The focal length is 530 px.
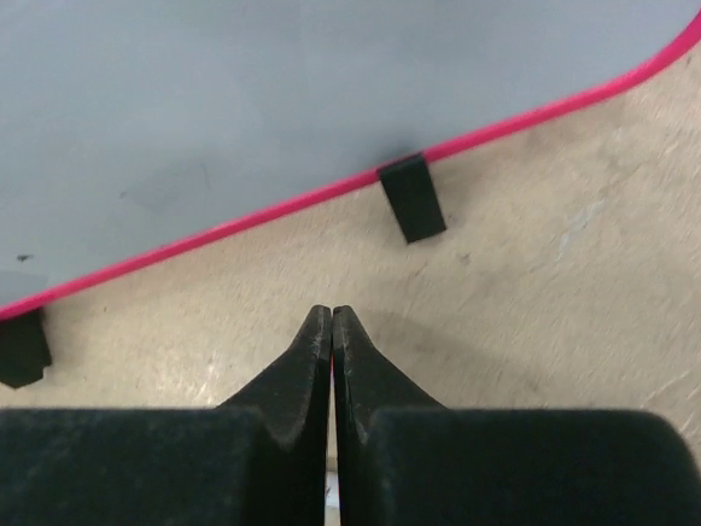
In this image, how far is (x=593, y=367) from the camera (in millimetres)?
154

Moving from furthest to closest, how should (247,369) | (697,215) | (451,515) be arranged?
1. (247,369)
2. (697,215)
3. (451,515)

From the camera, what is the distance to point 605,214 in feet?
0.505

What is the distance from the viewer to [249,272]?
0.177 metres

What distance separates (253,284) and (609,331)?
111 millimetres

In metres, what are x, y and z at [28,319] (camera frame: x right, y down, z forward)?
(-0.118, 0.021, 0.188)

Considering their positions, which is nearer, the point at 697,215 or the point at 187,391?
the point at 697,215

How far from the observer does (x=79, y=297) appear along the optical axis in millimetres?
192

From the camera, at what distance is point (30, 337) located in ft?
0.610

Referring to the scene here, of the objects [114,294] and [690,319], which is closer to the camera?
[690,319]

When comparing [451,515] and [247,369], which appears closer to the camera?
[451,515]

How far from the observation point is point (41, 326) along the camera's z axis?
194 mm

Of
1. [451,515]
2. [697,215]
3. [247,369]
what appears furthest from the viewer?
[247,369]

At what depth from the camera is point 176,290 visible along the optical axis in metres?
0.183

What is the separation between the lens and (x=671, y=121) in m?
0.151

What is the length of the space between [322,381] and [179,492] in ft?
0.201

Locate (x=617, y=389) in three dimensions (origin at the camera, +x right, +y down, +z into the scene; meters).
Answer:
(0.077, 0.036, 0.153)

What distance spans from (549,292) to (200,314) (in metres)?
0.114

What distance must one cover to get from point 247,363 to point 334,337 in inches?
2.76

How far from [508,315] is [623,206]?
0.149ft

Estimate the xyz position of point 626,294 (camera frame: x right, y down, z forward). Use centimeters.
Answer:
(8.0, 0.9, 15.2)

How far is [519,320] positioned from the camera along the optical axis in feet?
0.521

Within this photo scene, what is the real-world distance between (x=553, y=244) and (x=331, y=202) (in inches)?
2.75
